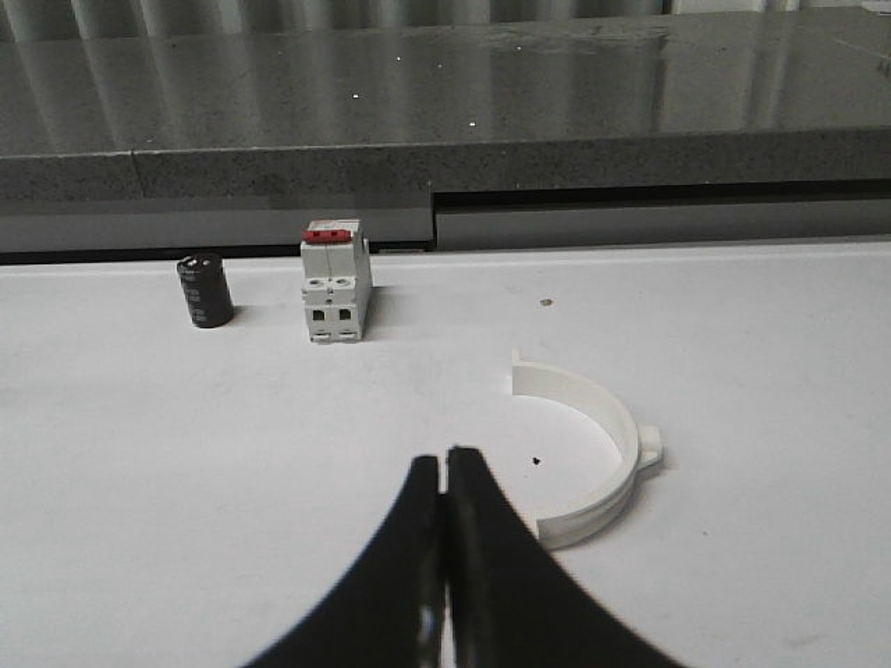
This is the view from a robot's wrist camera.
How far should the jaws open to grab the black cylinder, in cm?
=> The width of the black cylinder is 2.8 centimetres.
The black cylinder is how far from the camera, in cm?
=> The camera sees the black cylinder at a depth of 47.4 centimetres.
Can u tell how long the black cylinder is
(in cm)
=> Lengthwise, the black cylinder comes in at around 5.3 centimetres.
